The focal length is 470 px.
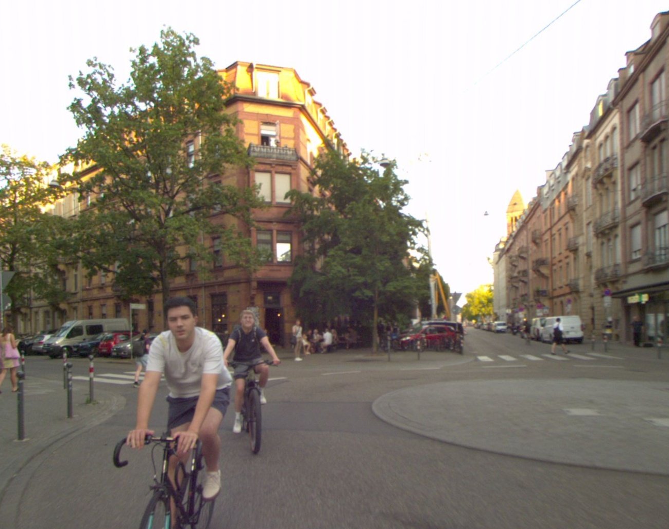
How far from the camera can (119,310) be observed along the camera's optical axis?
1552 inches

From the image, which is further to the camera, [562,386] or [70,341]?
[70,341]

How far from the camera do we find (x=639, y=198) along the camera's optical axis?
27328 mm

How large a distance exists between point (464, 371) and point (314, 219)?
15157 mm

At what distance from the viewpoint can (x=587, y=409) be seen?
290 inches

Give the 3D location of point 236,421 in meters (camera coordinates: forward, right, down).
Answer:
(5.97, -1.30, 2.07)

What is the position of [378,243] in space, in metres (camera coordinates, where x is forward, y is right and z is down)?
(23.41, 2.20, -0.93)

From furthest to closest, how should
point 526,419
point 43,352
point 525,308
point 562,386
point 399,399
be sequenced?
point 525,308 > point 43,352 > point 562,386 > point 399,399 > point 526,419

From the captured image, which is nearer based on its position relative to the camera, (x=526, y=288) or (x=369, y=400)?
(x=369, y=400)

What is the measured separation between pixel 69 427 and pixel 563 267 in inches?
1903

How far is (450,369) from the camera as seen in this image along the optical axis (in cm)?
1673

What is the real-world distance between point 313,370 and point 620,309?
24146mm

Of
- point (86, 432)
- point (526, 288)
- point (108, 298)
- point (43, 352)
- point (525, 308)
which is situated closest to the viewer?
point (86, 432)

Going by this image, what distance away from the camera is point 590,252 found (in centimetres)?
3658

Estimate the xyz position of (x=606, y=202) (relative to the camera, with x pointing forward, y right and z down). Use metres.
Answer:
(33.39, 18.99, -4.14)

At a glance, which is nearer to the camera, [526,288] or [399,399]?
[399,399]

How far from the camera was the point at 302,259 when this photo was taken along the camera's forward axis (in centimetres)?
2872

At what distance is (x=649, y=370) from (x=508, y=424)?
10.9 metres

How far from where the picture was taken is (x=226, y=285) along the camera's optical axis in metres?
30.4

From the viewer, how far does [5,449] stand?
6.26 m

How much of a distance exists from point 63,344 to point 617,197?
3694 centimetres

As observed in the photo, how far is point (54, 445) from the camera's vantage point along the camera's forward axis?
6.56 metres

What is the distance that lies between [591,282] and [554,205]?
15395 mm
